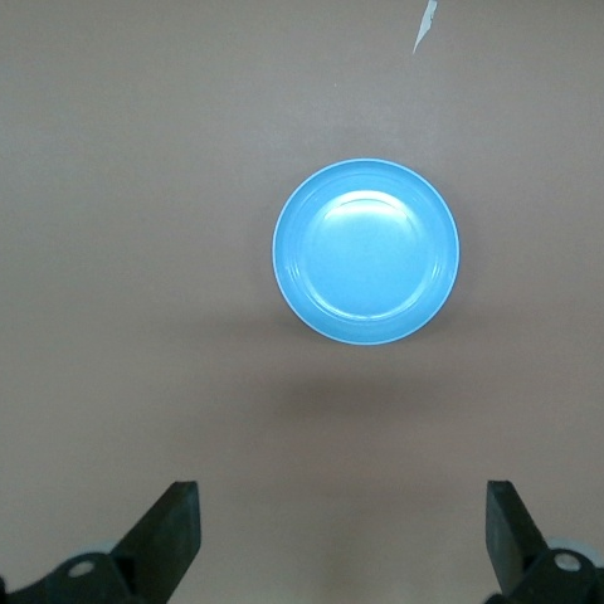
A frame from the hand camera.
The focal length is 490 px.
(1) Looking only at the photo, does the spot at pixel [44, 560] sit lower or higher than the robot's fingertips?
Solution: lower
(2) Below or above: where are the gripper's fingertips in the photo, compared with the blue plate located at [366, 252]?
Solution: below
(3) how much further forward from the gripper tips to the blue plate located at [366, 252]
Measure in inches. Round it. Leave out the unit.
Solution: 15
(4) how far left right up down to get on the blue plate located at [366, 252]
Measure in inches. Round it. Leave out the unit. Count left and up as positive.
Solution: (0, 4)
